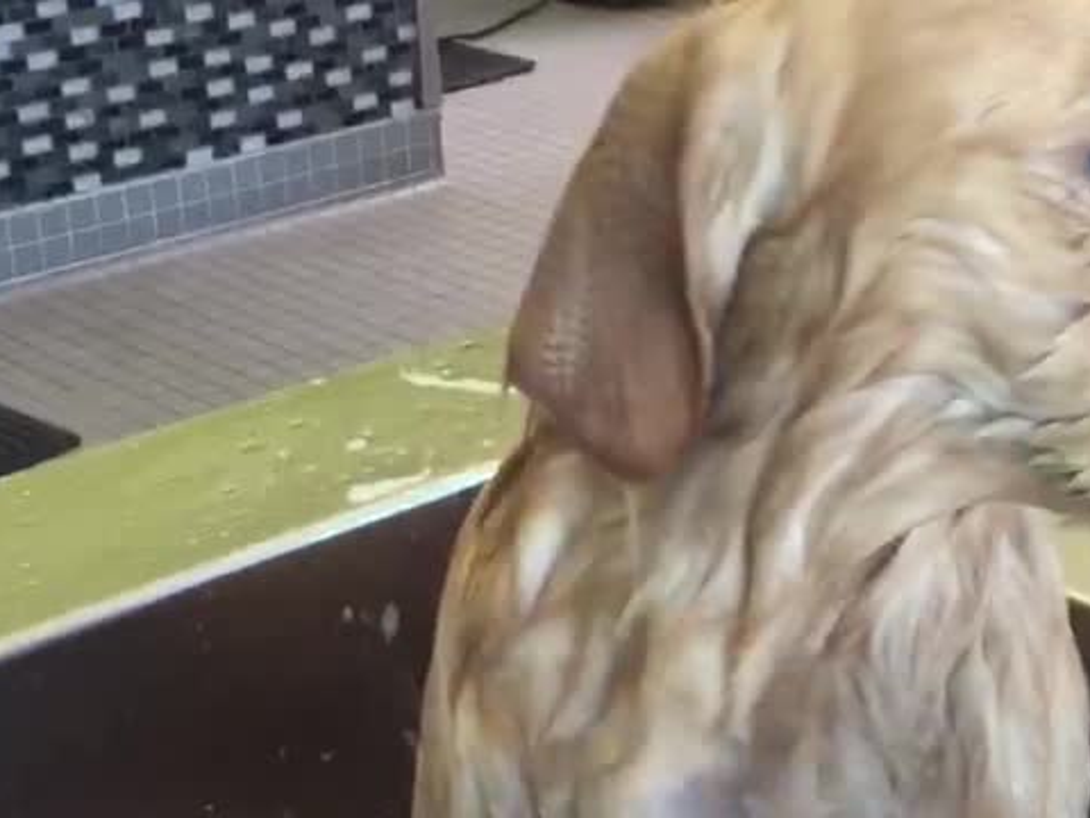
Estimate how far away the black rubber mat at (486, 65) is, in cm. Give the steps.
Edge pixels: (440, 74), (535, 62)
True size ≈ 8.1 cm
Size in pixels = √((535 - 440)² + (74 - 62)²) = 96 px
Focal length ≈ 2590 px
Distance from the camera = focal length × true size / size in pixels = 2590 × 8.1 / 96 = 218.5 cm
